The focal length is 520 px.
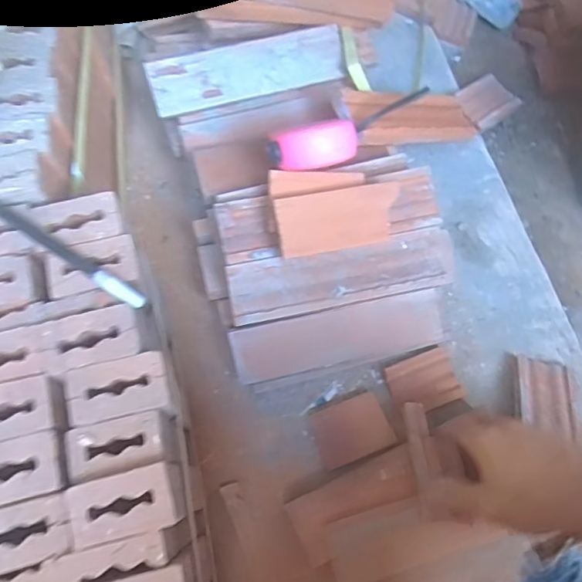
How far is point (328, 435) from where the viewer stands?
0.553 m

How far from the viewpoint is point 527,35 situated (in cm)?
74.0

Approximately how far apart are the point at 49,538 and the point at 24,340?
128 mm

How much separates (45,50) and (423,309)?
442 mm

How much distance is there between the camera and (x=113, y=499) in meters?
0.321

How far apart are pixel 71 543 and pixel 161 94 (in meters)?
0.469

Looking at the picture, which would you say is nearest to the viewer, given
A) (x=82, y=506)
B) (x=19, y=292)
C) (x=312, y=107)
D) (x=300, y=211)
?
(x=82, y=506)

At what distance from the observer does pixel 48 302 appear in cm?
37.1

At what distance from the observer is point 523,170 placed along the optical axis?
692 millimetres

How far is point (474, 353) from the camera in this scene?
599 mm

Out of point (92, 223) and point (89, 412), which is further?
point (92, 223)

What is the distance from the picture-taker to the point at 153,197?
66.1 cm

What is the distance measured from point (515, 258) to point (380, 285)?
20.2 cm

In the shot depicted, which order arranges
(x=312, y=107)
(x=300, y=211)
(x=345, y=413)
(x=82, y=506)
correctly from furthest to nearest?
(x=312, y=107) > (x=345, y=413) > (x=300, y=211) > (x=82, y=506)

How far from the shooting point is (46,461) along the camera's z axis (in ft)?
1.077

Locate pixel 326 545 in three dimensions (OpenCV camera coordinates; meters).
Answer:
(0.033, 0.242, 0.495)

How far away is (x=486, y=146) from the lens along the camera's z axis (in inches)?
27.36

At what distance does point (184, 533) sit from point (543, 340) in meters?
0.452

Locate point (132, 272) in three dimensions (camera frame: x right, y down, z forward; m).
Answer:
(-0.114, -0.014, 0.375)

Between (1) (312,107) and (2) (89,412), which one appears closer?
(2) (89,412)

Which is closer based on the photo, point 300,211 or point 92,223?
point 92,223

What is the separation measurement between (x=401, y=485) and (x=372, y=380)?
12.4cm

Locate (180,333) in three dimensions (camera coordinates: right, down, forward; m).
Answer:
(-0.127, 0.049, 0.595)
